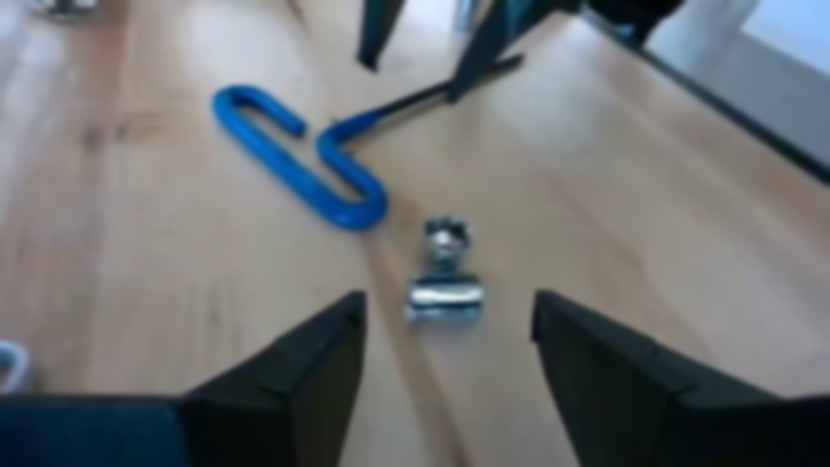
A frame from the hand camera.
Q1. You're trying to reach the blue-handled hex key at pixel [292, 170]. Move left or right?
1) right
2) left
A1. 2

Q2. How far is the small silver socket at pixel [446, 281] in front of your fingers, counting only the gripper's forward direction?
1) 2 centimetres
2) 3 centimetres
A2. 1

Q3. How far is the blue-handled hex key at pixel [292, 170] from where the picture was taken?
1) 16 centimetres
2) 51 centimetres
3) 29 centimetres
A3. 1

